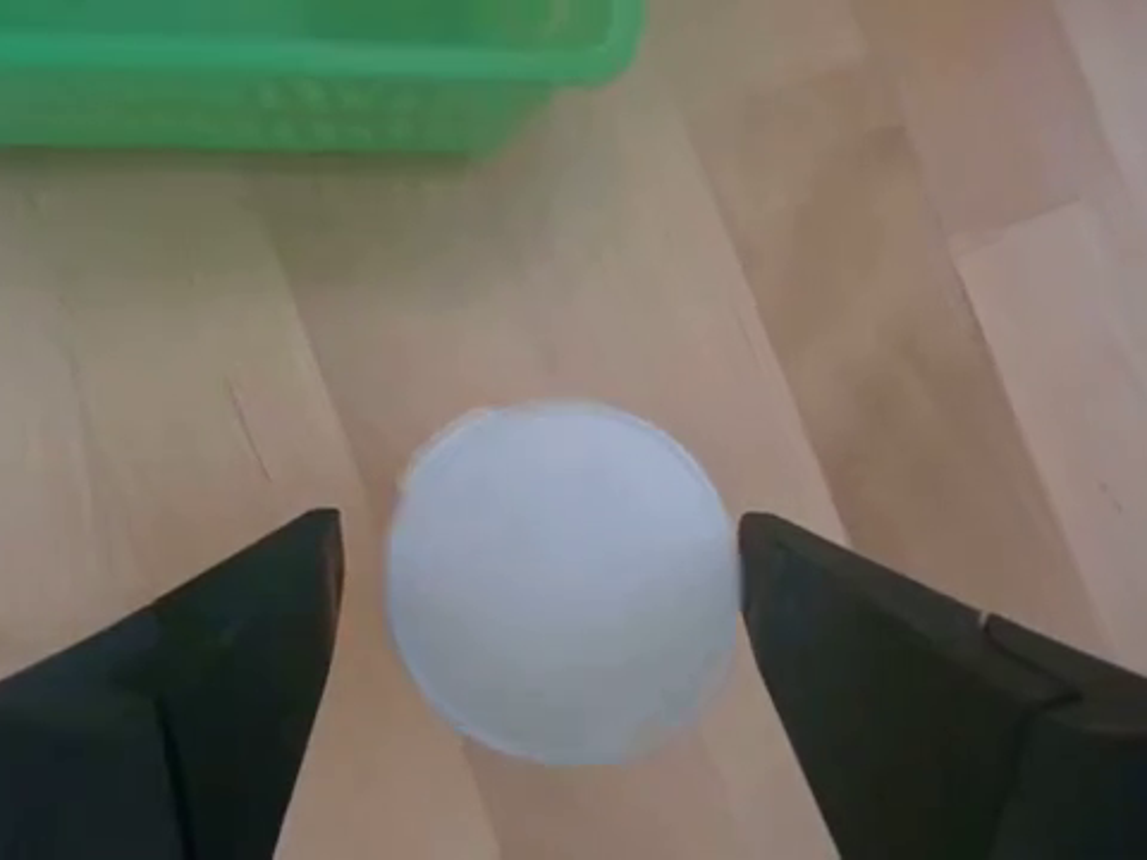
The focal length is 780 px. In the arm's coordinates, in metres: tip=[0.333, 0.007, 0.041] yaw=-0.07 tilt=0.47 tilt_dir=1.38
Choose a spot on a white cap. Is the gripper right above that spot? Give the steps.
White cap: at (560, 536)
Going straight down, the gripper lands at: (538, 561)
Gap right in the image ≈ 0.001 m
Gap up in the image ≈ 0.003 m
Image right, in the arm's axes = (cos(yaw), sin(yaw)) = (cos(-0.07), sin(-0.07)) = (0.998, -0.070)
Image up, in the arm's axes = (-sin(yaw), cos(yaw)) = (0.070, 0.998)
Move = gap right × image right + gap up × image up = 0.001 × (0.998, -0.070) + 0.003 × (0.070, 0.998) = (0.001, 0.003) m
Target = tip + move = (0.333, 0.007) + (0.001, 0.003) = (0.334, 0.010) m
Distance to move = √(0.001² + 0.003²) = 0.003 m
Lined up (within 0.02 m)? 0.003 < 0.02, so yes
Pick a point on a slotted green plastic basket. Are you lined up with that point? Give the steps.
Slotted green plastic basket: at (290, 75)
Going straight down, the gripper lands at: (538, 561)
Gap right in the image ≈ -0.035 m
Gap up in the image ≈ 0.067 m
Image right, in the arm's axes = (cos(yaw), sin(yaw)) = (cos(-0.07), sin(-0.07)) = (0.998, -0.070)
Image up, in the arm's axes = (-sin(yaw), cos(yaw)) = (0.070, 0.998)
Move = gap right × image right + gap up × image up = -0.035 × (0.998, -0.070) + 0.067 × (0.070, 0.998) = (-0.030, 0.069) m
Target = tip + move = (0.333, 0.007) + (-0.030, 0.069) = (0.303, 0.076) m
Distance to move = √((-0.030)² + 0.069²) = 0.075 m
Lined up (within 0.02 m)? 0.075 ≥ 0.02, so no
